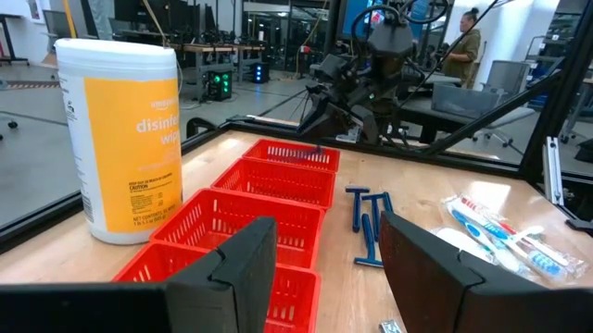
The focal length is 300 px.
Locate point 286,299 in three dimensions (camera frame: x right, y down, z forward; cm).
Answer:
(-1.0, 11.1, 25.6)

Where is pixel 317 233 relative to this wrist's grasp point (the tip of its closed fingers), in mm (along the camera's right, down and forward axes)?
(8, 45, 191)

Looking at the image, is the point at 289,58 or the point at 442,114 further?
the point at 289,58

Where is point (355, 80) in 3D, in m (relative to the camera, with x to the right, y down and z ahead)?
(0.088, -0.139, 0.469)

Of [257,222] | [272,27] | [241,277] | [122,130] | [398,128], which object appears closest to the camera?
[241,277]

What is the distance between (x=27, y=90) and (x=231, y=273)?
18.601 ft

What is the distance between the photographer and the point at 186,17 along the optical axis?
3.651 m

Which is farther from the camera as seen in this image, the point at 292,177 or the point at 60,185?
the point at 60,185

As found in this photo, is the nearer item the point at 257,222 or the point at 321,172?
the point at 257,222

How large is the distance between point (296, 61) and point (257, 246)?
4.990 metres

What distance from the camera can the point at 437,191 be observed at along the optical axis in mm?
577

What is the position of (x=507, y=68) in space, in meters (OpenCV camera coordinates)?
(2.307, -1.117, 3.290)

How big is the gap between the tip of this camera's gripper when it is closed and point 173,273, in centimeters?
20.6

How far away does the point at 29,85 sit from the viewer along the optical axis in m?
4.259

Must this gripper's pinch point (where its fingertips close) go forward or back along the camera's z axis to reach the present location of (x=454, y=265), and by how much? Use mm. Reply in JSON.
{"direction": "back", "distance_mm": 43}

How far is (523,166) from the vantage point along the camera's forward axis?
669 millimetres

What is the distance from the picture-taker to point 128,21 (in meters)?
3.544

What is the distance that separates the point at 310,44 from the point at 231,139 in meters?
4.224

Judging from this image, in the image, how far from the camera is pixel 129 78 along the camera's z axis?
10.89 inches

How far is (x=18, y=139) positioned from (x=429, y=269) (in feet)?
12.145

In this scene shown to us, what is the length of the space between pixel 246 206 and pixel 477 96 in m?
0.894

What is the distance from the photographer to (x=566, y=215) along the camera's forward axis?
0.544 meters

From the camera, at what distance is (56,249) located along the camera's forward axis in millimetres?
328

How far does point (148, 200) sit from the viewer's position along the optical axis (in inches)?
13.06

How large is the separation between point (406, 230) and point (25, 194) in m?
2.566

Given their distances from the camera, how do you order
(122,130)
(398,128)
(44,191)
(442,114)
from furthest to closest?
1. (44,191)
2. (442,114)
3. (398,128)
4. (122,130)

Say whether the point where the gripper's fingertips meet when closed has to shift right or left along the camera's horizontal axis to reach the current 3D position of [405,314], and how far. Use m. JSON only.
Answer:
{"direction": "right", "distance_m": 0.020}
